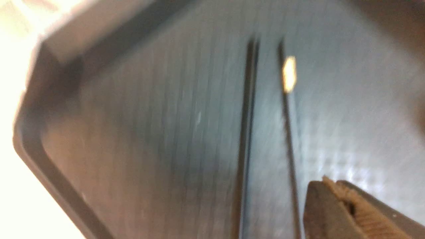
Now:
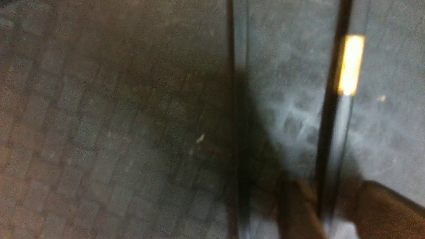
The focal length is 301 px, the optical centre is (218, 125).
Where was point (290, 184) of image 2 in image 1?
on the gripper
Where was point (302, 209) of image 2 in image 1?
on the gripper
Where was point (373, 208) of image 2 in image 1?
on the gripper
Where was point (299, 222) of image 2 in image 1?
on the gripper
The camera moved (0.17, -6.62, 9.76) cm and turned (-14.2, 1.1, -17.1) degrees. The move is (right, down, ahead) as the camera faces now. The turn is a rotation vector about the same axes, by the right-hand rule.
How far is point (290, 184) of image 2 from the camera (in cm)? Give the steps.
Match in image 1: it moves with the camera, so can't triangulate
Depth by eye: about 10.3 cm
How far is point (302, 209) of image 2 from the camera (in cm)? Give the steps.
Match in image 1: it moves with the camera, so can't triangulate
Depth by eye: about 8.8 cm
